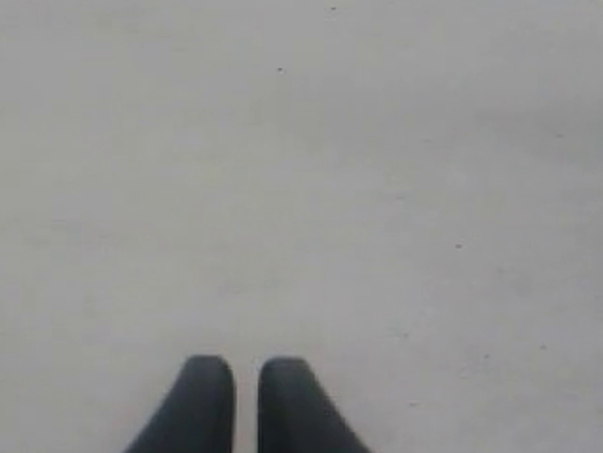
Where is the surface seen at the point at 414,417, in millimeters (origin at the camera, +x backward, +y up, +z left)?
(-343, -69, -41)

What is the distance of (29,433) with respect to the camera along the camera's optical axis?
0.326 metres

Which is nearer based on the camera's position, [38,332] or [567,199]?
[38,332]

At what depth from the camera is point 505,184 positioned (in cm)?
46.8

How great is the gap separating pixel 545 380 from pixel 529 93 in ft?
0.759

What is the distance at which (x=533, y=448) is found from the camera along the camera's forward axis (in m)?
0.335

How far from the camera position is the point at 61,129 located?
0.488 metres

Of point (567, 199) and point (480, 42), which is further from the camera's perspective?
point (480, 42)

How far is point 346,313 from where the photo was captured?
1.264 ft

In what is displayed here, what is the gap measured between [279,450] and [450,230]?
352 millimetres

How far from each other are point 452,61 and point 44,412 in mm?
346

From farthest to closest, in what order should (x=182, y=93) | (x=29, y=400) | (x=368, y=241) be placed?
(x=182, y=93)
(x=368, y=241)
(x=29, y=400)

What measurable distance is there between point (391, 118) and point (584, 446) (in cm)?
22.9

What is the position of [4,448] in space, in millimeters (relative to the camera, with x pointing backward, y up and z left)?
(-320, -76, 102)

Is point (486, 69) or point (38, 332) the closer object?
point (38, 332)

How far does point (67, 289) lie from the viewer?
38.8cm

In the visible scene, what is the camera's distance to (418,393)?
0.353 meters

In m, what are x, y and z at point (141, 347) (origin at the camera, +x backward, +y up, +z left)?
(-0.363, -0.047, 0.063)

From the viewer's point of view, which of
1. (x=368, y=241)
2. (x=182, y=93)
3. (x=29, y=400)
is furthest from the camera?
(x=182, y=93)

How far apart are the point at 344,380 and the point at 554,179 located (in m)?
0.182

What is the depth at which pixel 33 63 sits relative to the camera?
0.545 metres

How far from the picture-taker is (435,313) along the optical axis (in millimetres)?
388

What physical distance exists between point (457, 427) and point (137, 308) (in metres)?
0.135
